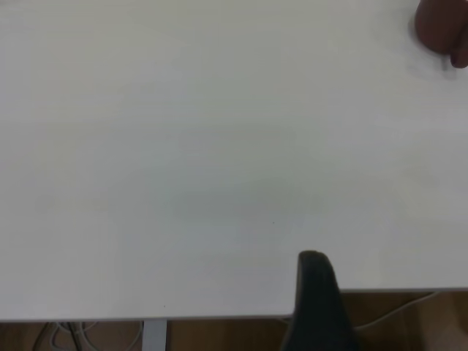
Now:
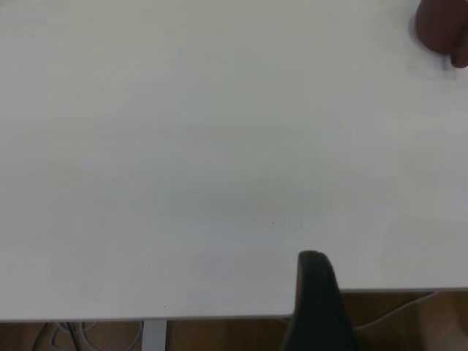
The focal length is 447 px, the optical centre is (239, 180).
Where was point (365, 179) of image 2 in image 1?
[364, 179]
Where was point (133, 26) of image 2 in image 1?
[133, 26]
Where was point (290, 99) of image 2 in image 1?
[290, 99]
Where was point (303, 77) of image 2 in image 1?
[302, 77]
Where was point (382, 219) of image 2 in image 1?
[382, 219]
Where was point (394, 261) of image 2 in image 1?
[393, 261]
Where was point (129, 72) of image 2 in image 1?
[128, 72]
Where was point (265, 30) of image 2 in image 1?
[265, 30]
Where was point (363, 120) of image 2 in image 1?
[363, 120]
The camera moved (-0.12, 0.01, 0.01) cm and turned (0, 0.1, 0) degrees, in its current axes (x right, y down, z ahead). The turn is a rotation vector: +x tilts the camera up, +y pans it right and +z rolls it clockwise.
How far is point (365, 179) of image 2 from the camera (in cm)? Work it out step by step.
In image 1: (364, 179)
Lens distortion: small
Without the rotation = (364, 179) rotated by (0, -0.1, 0) degrees = (363, 179)
Parallax in x = 363 - 365 = -2 px, too small to triangulate
Estimated depth ~ 50.5 cm
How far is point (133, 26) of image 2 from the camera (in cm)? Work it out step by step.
In image 1: (133, 26)
Lens distortion: small
Without the rotation = (133, 26) rotated by (0, -0.1, 0) degrees = (132, 26)
Parallax in x = 132 - 133 = -1 px, too small to triangulate
Estimated depth ~ 60.1 cm
